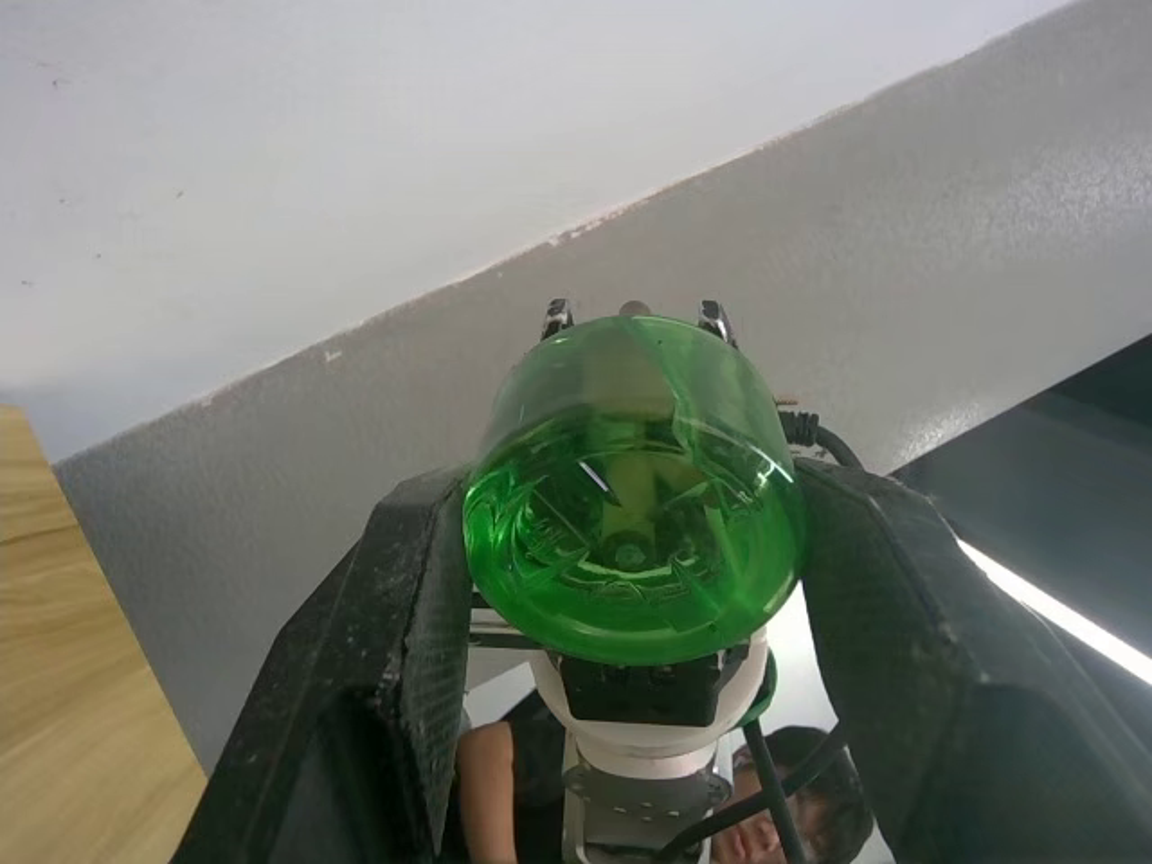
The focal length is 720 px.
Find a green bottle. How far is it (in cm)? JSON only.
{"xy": [634, 508], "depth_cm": 9.0}
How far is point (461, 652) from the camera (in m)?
0.084
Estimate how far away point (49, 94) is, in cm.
27.9
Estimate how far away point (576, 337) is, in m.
0.110
